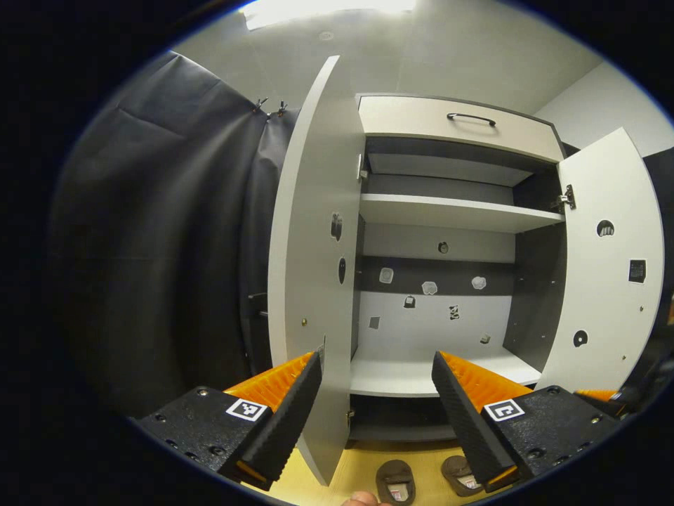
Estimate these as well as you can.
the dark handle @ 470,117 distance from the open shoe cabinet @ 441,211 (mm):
283
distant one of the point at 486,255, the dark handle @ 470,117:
point at 486,255
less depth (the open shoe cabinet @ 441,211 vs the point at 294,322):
point at 294,322
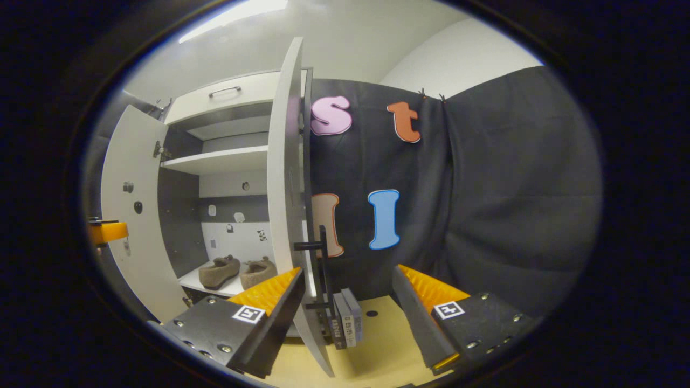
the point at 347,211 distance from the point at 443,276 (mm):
712
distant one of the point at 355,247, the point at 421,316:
point at 355,247
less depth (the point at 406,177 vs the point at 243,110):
point at 243,110
